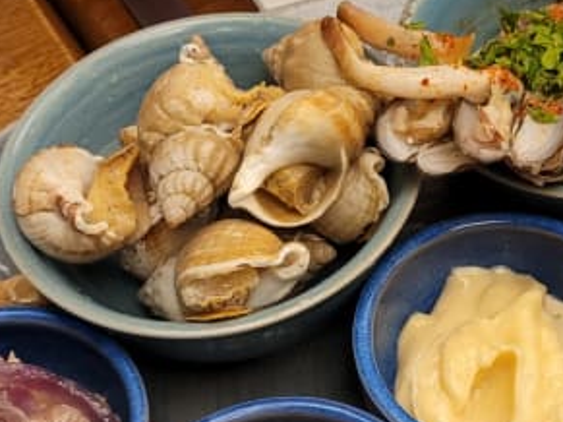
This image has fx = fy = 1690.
- For my lab report, what is the width of the blue ceramic bowl at x=99, y=130?
- approximately 0.109 metres
